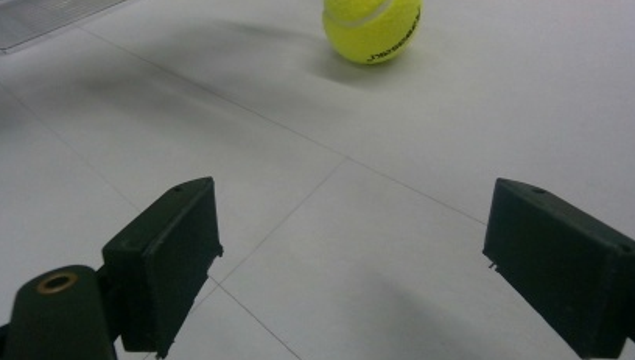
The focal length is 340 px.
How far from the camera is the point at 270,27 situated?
1.020 ft

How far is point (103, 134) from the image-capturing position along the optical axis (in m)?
0.23

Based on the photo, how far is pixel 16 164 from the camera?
0.22 m

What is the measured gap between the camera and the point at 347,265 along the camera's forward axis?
0.480ft

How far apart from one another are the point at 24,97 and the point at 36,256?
176mm

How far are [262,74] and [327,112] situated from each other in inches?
2.87

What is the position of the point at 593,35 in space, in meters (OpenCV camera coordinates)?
(0.207, -0.108, 0.249)

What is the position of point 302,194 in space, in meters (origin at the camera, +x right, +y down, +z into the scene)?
(-0.008, 0.007, 0.176)

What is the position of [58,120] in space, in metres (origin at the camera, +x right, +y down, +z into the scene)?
(-0.187, -0.043, 0.244)

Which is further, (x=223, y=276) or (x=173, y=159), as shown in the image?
(x=173, y=159)

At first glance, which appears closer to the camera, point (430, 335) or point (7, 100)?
point (430, 335)

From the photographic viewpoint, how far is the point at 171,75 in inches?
10.62

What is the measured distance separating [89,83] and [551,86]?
343 millimetres

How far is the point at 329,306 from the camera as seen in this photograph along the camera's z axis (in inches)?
5.34

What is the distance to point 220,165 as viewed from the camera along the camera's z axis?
196 mm

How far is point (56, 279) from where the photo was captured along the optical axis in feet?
0.21

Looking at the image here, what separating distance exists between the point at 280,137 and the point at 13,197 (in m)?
0.16

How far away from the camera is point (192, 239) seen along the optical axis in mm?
83

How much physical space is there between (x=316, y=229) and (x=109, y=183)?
12.7cm

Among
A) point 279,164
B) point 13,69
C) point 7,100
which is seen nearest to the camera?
point 279,164

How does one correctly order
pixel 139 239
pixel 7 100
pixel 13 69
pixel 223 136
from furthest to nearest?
pixel 13 69, pixel 7 100, pixel 223 136, pixel 139 239

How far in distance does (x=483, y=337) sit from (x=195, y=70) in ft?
0.86

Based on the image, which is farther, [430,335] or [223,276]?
[223,276]
